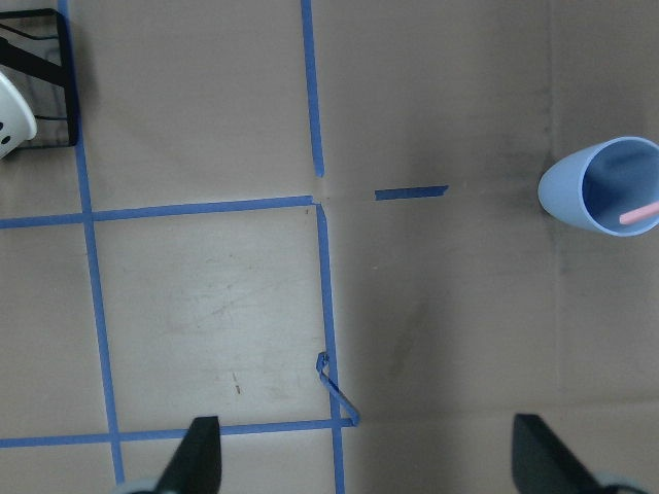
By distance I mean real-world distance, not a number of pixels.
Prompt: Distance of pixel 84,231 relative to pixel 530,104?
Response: 469 mm

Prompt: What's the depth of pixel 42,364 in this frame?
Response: 508 mm

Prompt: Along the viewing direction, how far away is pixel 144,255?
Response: 494 mm

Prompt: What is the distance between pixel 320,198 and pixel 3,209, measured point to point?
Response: 328 mm

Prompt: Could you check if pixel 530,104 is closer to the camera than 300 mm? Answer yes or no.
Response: No

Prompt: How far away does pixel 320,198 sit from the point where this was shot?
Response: 485 mm

